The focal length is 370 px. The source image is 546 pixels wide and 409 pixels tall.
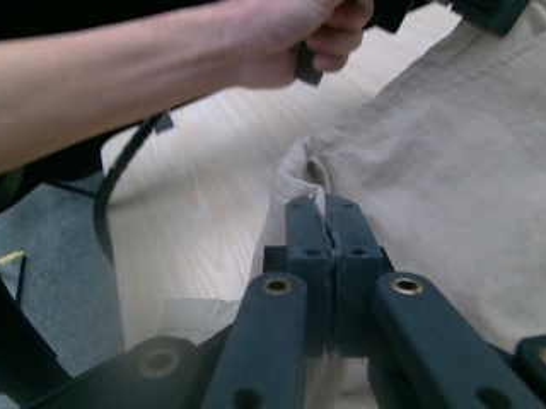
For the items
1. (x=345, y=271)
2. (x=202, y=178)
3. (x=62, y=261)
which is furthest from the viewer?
(x=62, y=261)

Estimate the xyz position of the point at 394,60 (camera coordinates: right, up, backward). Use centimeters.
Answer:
(13.4, 15.9, -40.2)

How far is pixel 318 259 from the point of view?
0.08m

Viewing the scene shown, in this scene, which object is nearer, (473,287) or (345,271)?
(345,271)

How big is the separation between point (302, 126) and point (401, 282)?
0.30 m

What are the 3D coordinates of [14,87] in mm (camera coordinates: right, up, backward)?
(-154, 70, -226)

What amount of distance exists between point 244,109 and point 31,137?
21.1 cm

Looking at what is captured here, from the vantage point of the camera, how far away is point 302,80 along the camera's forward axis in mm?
286

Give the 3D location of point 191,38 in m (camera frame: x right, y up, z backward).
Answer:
(-0.054, 0.111, -0.247)

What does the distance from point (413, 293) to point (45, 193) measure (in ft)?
6.22

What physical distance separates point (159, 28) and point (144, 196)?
14.8cm

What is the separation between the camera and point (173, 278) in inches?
10.28

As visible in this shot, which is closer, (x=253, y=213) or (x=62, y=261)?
(x=253, y=213)

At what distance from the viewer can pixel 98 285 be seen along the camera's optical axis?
47.30 inches

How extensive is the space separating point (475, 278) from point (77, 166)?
147.1 centimetres

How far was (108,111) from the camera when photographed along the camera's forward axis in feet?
0.82

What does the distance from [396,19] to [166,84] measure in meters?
0.16

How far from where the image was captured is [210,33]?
0.814 ft

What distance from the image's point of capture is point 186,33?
246 millimetres

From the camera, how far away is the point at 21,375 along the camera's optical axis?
377 mm

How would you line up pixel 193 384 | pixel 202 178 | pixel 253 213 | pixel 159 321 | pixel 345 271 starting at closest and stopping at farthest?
pixel 193 384 → pixel 345 271 → pixel 159 321 → pixel 253 213 → pixel 202 178

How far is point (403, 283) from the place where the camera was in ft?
0.24
